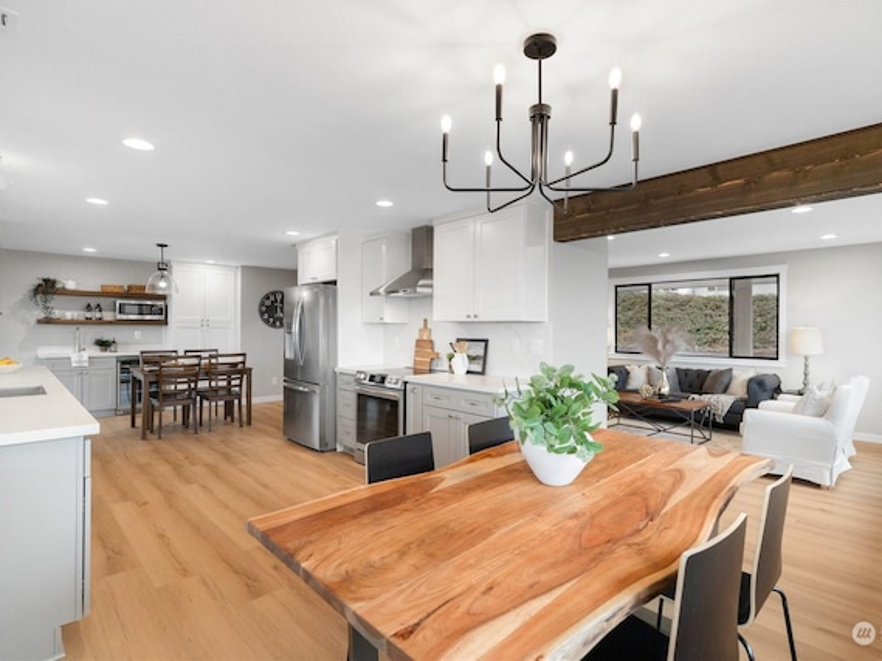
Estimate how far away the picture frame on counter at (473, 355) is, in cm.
432.0
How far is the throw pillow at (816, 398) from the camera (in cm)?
414.5
